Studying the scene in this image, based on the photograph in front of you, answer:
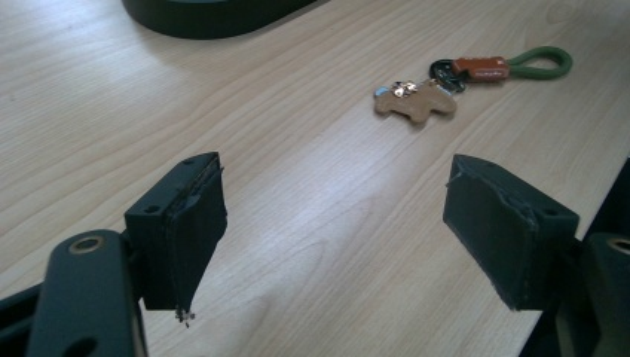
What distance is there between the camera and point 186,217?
0.255 ft

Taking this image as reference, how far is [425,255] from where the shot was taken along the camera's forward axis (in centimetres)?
17.1

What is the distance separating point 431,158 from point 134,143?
18.5 cm

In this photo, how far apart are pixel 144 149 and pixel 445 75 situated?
8.45 inches

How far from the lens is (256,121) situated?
0.21m

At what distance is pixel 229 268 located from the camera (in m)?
0.16

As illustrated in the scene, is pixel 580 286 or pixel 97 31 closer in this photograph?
pixel 580 286

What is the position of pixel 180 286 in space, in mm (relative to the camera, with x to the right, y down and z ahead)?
(-32, 25, 75)

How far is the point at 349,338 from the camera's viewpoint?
14.8 centimetres

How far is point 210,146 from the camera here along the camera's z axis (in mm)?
199

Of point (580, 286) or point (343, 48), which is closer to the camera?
point (580, 286)

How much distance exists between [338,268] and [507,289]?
0.09m

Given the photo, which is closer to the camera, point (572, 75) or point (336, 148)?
point (336, 148)

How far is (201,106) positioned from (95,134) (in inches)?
2.58

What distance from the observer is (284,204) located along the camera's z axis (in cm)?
18.1

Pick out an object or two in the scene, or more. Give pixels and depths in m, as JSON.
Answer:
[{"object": "bear-shaped charm", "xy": [412, 101], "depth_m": 0.227}]

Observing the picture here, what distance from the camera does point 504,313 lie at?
15.8 centimetres

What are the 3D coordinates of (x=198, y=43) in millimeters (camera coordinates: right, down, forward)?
(-91, -105, 249)
